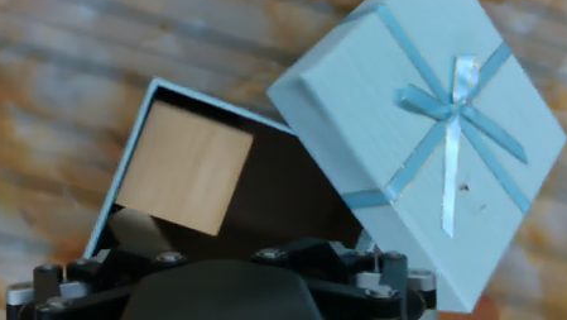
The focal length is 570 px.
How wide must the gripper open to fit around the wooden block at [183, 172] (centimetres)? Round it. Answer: It's about 6 centimeters across.
